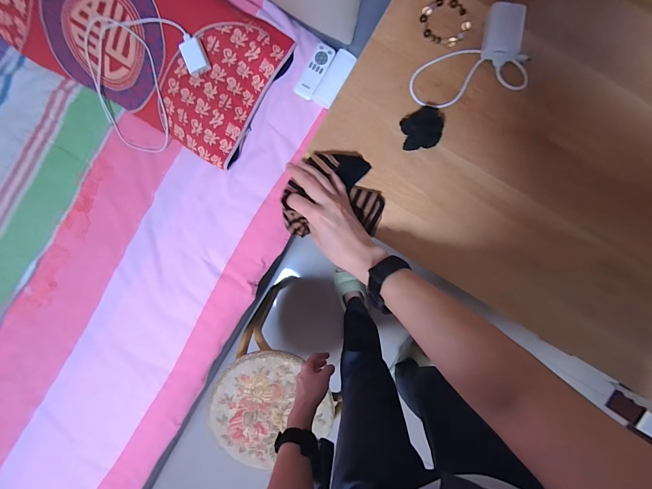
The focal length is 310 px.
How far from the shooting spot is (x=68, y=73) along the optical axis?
0.733 m

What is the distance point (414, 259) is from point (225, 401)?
60.6 centimetres

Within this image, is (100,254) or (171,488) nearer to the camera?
(100,254)

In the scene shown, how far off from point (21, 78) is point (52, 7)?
0.208 m

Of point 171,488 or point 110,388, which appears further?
point 171,488

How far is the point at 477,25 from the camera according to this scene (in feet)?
1.371

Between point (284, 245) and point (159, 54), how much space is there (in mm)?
512

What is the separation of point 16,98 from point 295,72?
2.351ft

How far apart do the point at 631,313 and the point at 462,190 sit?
1.013ft

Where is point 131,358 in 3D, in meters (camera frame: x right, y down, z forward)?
(-0.529, 0.307, 0.849)

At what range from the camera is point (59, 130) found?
0.775m

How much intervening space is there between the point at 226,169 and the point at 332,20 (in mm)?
391

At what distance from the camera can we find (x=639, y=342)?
45.7cm

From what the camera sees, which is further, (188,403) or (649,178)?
(188,403)

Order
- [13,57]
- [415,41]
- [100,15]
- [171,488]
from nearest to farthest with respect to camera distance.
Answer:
[415,41]
[100,15]
[13,57]
[171,488]

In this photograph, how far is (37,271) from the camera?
2.675ft

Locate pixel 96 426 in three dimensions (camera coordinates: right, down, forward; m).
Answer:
(-0.679, 0.536, 0.928)

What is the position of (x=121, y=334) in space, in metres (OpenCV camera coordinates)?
(-0.546, 0.240, 0.833)

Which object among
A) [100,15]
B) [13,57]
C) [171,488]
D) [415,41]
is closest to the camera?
[415,41]

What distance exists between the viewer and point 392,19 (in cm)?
41.6

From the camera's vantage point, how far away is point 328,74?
707 mm

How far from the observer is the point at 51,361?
864 millimetres

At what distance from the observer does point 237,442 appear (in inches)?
30.52
